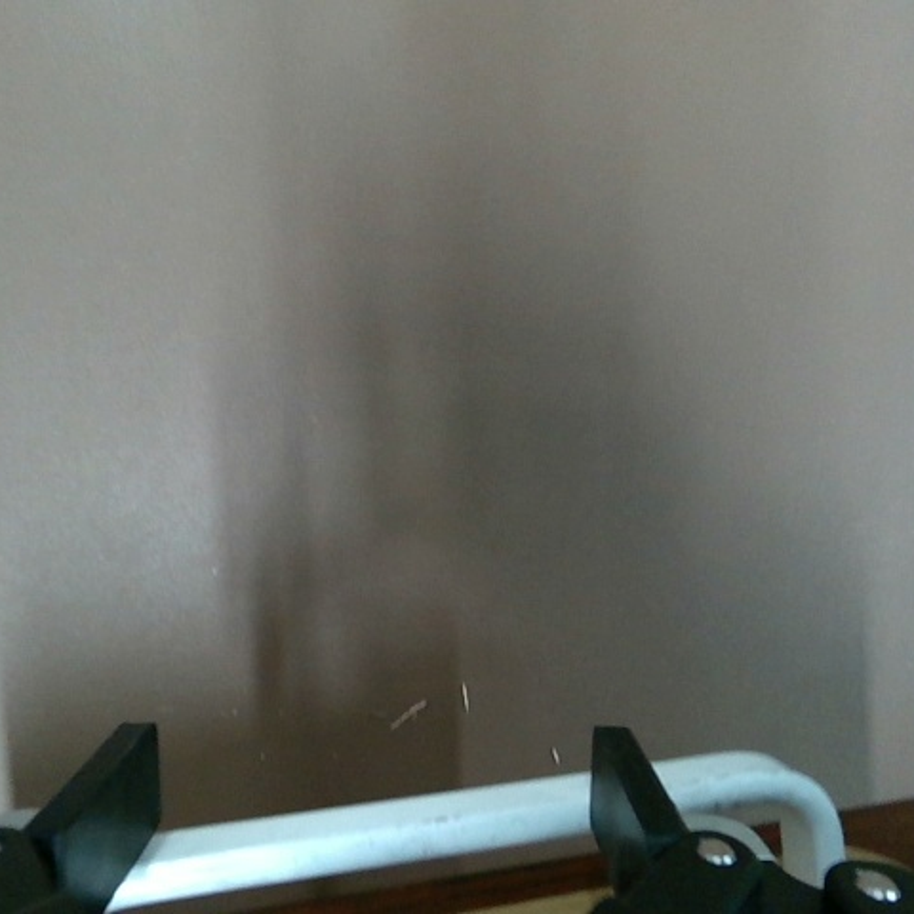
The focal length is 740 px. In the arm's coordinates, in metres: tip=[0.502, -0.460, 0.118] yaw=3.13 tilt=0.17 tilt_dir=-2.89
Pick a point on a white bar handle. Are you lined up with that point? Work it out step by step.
White bar handle: at (437, 821)
Going straight down, the gripper lands at: (344, 609)
Offset right in the image ≈ 0.011 m
Offset up in the image ≈ -0.012 m
Image right, in the arm's axes = (cos(yaw), sin(yaw)) = (cos(3.13), sin(3.13)) = (-1.000, 0.012)
Image up, in the arm's axes = (-sin(yaw), cos(yaw)) = (-0.012, -1.000)
Move = offset right × image right + offset up × image up = 0.011 × (-1.000, 0.012) + (-0.012) × (-0.012, -1.000) = (-0.011, 0.012) m
New position = tip + move = (0.502, -0.460) + (-0.011, 0.012) = (0.491, -0.448) m
Distance to move = √((-0.011)² + 0.012²) = 0.016 m
Lined up (within 0.02 m)? 0.016 < 0.02, so yes
